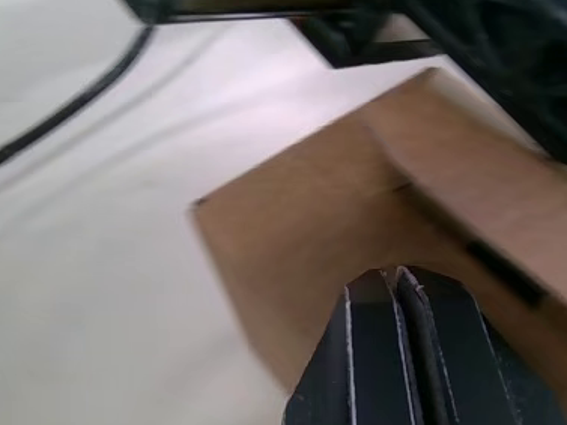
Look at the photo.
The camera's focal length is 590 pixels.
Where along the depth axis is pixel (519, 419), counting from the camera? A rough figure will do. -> 2 in
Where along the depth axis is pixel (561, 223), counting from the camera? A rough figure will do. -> 3 in
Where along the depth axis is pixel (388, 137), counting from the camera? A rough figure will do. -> 4 in
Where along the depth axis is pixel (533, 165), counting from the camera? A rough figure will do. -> 4 in
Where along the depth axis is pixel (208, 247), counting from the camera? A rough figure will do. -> 5 in
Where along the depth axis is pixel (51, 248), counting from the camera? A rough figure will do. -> 7 in
